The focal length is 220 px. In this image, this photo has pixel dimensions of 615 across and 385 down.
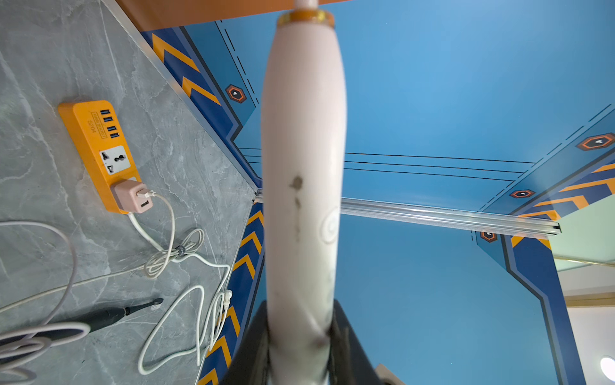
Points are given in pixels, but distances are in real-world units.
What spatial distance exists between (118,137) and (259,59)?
0.26m

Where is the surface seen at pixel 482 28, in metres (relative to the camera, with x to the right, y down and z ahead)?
(0.240, -0.197, 0.283)

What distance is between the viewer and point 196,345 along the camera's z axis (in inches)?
22.51

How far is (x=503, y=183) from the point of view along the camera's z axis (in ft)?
1.76

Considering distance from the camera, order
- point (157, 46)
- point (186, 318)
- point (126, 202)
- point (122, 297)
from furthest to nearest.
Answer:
point (186, 318), point (157, 46), point (122, 297), point (126, 202)

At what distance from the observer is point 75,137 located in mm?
295

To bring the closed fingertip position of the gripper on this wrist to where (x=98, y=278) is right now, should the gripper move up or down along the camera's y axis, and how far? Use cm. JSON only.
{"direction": "down", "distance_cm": 8.5}

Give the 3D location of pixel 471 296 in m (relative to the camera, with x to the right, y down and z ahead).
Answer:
(0.487, 0.287, 0.613)

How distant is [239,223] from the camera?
2.386ft

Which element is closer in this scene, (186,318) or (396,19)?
(396,19)

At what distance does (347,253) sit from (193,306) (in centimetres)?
47.8

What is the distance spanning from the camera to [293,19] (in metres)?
0.05

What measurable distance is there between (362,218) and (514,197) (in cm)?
41.3

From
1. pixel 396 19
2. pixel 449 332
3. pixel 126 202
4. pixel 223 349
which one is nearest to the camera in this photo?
pixel 396 19

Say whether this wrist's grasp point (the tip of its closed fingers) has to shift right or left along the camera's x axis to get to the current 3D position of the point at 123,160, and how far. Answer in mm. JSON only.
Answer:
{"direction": "left", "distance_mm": 278}

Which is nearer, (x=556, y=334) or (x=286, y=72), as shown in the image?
(x=286, y=72)

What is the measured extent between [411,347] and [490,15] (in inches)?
27.37

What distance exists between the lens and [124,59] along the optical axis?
352 millimetres

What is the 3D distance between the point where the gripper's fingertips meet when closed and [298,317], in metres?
0.03

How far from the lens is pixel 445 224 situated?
703 millimetres

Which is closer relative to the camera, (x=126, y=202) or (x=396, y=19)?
(x=396, y=19)

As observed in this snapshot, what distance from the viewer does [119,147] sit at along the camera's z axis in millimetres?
330

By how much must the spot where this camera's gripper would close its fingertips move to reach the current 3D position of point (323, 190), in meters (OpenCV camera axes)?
(0.006, -0.050, -0.038)

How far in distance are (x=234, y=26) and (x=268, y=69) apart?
0.38 metres

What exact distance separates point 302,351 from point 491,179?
0.66 metres

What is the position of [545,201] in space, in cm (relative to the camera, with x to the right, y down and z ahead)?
(63.8, 3.2, 56.1)

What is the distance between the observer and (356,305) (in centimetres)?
66.5
